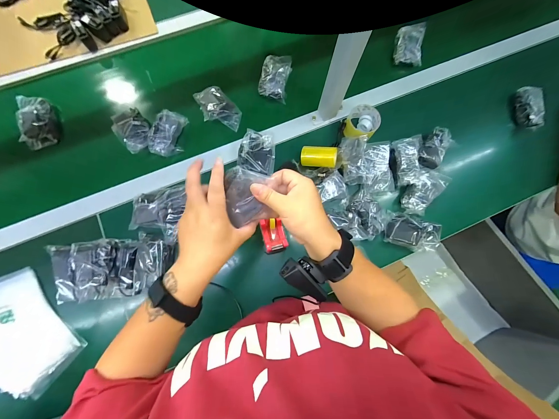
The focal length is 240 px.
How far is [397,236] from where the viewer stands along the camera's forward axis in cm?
56.9

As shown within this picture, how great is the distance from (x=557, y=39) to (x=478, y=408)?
1.178 meters

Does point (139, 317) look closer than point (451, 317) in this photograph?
Yes

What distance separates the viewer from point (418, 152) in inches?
23.78

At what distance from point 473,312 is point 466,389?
3.161ft

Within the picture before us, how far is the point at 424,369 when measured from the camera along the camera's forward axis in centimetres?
21.0

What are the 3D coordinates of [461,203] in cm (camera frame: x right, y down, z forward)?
(66.3, -2.3, 85.9)

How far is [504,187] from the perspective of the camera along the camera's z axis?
0.732m

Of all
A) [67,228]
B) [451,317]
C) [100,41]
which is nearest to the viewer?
[67,228]

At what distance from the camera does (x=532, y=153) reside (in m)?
0.693

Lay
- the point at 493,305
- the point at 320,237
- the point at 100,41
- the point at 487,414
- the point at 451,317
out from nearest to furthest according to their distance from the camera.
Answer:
the point at 487,414 < the point at 320,237 < the point at 100,41 < the point at 493,305 < the point at 451,317

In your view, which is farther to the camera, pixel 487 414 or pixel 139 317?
pixel 139 317

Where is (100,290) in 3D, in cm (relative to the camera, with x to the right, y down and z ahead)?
(-38.6, 17.5, 50.8)

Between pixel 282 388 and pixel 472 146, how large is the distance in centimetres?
100.1

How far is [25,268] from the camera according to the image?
0.552 metres

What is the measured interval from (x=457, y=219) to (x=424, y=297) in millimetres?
313

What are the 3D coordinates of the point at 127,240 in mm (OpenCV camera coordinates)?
(-365, 75, 568)

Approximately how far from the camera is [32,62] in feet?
2.222

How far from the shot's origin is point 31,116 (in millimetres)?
611

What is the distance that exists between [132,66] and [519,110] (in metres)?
1.118

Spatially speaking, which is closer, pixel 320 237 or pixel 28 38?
pixel 320 237

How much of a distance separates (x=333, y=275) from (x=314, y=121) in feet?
1.624

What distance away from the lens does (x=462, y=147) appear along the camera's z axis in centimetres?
86.4
